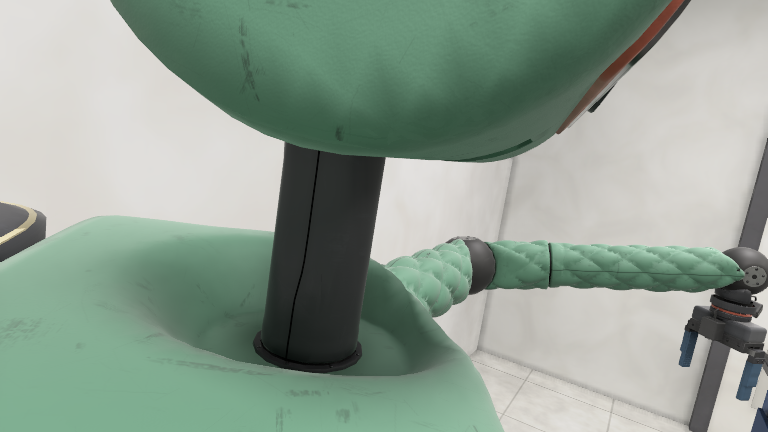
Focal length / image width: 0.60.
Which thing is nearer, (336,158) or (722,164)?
(336,158)

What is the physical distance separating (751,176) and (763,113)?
1.088ft

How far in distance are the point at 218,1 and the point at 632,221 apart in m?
3.107

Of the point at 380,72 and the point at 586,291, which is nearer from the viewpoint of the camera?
the point at 380,72

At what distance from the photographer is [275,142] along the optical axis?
1.192m

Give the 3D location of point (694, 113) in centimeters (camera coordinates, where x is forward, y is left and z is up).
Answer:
(259.7, -173.3, 57.2)

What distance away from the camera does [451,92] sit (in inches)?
2.58

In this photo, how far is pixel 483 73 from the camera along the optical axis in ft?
0.209

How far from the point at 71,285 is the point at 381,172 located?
10.6 centimetres

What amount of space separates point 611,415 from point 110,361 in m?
3.145

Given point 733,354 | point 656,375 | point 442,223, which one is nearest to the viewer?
point 442,223

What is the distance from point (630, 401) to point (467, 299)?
1.169m

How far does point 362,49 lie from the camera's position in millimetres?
67

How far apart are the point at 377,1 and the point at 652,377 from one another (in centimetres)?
331.2

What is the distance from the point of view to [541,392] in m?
2.846

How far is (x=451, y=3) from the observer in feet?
0.205

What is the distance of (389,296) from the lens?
230 mm

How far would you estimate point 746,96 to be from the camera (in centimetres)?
247.7

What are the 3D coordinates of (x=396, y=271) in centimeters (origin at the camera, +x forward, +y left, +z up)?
(62.0, -1.7, -7.4)

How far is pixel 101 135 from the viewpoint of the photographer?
0.822 meters

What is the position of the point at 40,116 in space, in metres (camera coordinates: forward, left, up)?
(0.737, 0.544, 0.158)

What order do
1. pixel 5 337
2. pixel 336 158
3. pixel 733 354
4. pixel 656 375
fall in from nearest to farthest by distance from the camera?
pixel 5 337
pixel 336 158
pixel 733 354
pixel 656 375

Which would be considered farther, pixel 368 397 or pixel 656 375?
pixel 656 375
